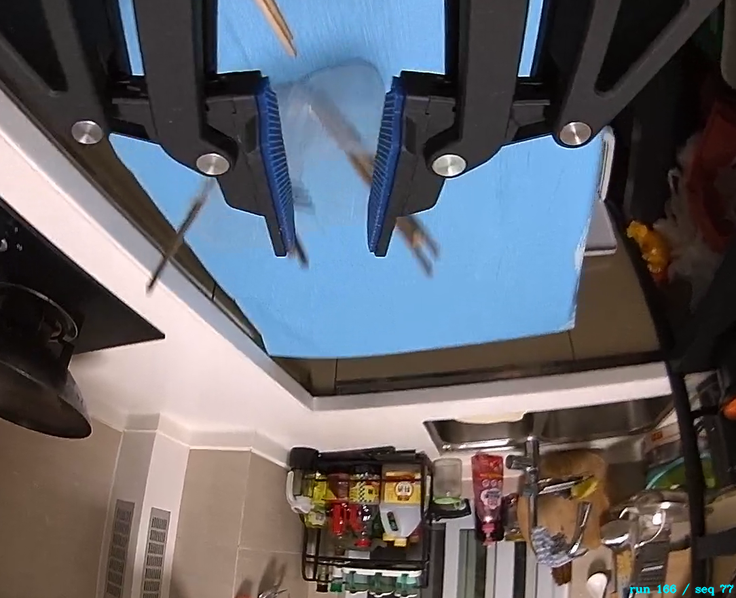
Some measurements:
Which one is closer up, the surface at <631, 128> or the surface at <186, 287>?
surface at <186, 287>
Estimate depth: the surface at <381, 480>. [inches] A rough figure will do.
46
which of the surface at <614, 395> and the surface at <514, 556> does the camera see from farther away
surface at <514, 556>
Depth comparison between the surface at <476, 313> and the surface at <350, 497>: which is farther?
surface at <350, 497>
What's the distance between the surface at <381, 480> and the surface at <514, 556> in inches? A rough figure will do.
22
